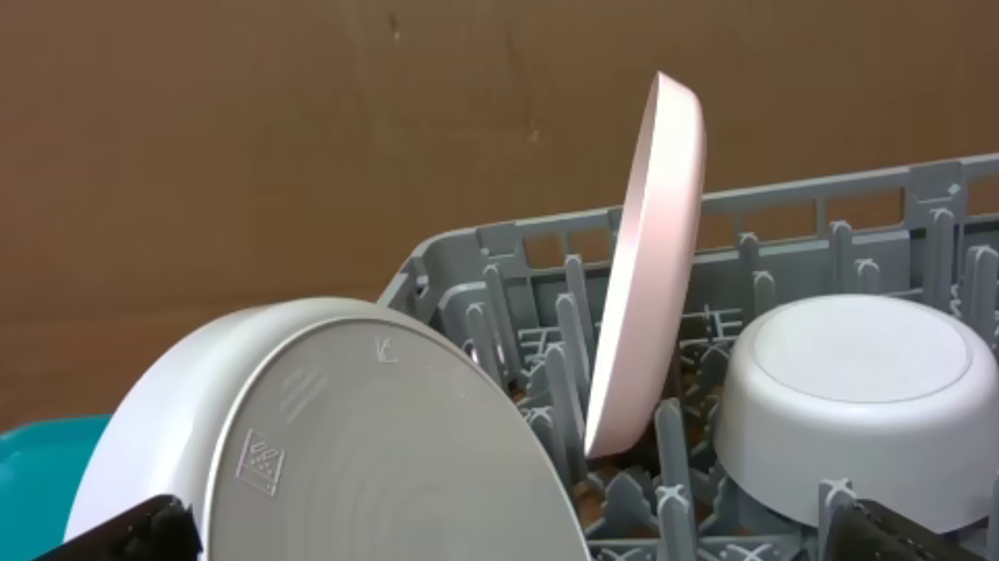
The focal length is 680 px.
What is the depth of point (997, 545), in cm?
21.7
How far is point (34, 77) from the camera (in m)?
0.696
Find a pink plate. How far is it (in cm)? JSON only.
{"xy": [662, 210], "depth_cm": 24.1}
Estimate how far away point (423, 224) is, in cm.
66.2
